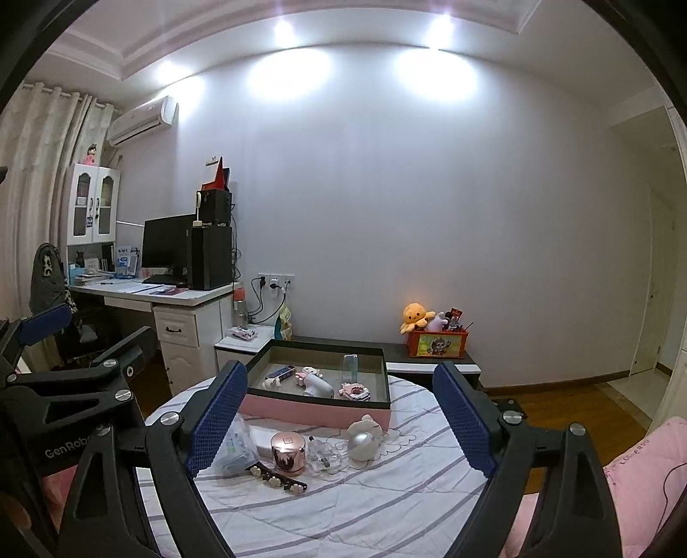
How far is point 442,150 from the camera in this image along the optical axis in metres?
1.358

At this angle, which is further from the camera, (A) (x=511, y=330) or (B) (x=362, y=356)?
(A) (x=511, y=330)

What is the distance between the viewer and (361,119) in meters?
1.380

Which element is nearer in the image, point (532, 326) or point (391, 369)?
point (391, 369)

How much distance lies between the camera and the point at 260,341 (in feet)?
4.612

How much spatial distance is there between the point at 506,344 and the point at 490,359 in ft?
0.491

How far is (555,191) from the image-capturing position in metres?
1.280

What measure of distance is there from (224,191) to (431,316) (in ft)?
4.531

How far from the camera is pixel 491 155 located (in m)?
1.316

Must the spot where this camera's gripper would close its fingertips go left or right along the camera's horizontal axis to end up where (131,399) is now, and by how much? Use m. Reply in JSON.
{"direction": "left", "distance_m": 0.077}

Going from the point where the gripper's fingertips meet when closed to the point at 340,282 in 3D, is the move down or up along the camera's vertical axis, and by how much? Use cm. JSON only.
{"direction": "up", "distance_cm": 10.2}

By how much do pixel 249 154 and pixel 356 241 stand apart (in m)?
0.912

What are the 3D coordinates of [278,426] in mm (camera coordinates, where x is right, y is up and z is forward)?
(-98, -217, 388)

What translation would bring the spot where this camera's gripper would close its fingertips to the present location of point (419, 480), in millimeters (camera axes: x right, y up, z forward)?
(105, -209, 143)

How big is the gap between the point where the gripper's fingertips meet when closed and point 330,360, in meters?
0.496

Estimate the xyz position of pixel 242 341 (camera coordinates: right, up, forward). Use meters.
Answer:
(-0.530, -0.266, 1.386)

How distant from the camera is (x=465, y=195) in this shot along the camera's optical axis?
4.552ft

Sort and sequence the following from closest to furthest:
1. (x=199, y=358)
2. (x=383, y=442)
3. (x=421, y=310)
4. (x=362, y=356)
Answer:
(x=383, y=442)
(x=362, y=356)
(x=199, y=358)
(x=421, y=310)

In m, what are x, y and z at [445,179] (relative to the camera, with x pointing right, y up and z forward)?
(0.638, 0.682, 1.387)

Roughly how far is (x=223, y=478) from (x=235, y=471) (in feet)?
0.070

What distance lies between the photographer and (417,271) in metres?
1.499

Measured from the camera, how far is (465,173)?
1.364 m

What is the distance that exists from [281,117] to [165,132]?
1.070 metres

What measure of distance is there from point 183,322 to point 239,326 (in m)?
0.443

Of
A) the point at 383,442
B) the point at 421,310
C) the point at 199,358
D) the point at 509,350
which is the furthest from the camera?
the point at 509,350

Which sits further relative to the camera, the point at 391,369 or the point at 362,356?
the point at 391,369

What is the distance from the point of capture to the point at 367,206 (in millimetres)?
1469
